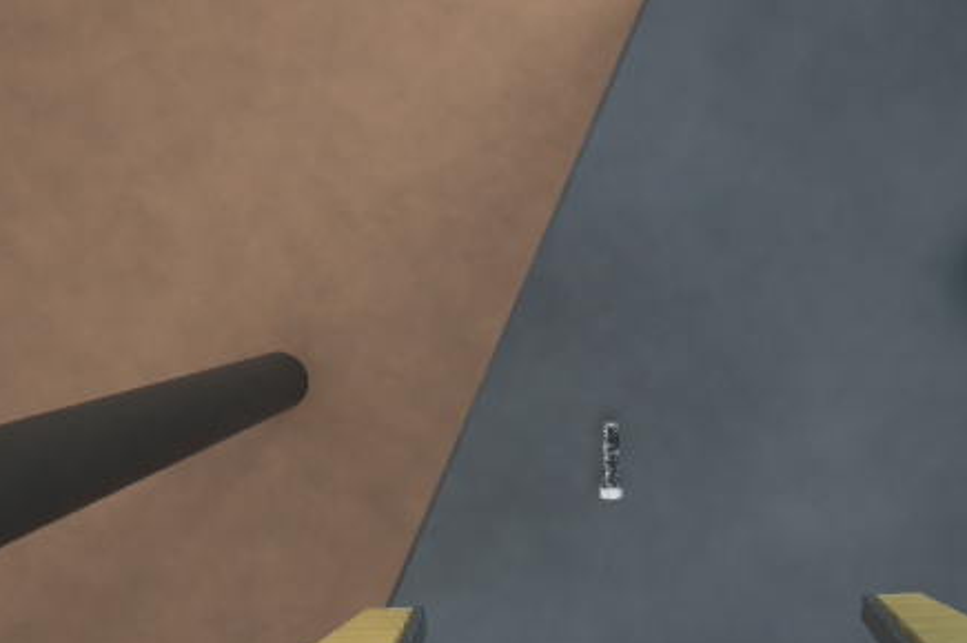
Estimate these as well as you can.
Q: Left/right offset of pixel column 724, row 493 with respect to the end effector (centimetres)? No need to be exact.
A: right 4 centimetres
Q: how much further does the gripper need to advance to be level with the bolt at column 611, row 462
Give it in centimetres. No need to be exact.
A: about 10 centimetres
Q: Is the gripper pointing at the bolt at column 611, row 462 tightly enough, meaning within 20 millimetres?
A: yep
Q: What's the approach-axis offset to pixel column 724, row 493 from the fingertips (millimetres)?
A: about 106 millimetres
